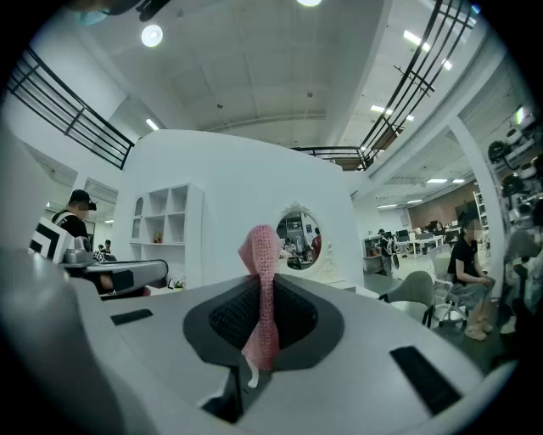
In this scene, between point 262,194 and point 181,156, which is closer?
point 262,194

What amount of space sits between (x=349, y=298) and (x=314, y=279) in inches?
47.74

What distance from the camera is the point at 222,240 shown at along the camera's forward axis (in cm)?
122.8

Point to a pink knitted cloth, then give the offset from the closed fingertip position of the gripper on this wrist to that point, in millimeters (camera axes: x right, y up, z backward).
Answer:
(263,289), offset (2, -9, 12)

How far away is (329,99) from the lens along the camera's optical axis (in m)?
3.24

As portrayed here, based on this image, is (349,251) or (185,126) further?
(185,126)

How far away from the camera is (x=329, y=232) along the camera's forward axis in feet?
3.88

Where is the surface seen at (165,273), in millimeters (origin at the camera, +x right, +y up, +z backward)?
(-150, -86, -143)

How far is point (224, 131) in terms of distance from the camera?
181.50 inches

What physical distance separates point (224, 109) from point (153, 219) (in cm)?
452.8

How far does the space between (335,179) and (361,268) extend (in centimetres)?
99.1

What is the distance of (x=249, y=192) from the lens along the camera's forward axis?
4.369 feet

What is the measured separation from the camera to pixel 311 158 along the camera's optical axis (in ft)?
4.65

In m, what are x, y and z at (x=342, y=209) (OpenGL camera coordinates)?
(0.760, 0.036, -1.245)

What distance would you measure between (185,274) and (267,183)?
1196 millimetres

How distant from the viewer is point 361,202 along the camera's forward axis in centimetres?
390.9

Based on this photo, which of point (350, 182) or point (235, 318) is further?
point (350, 182)

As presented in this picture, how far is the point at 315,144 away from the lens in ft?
17.21
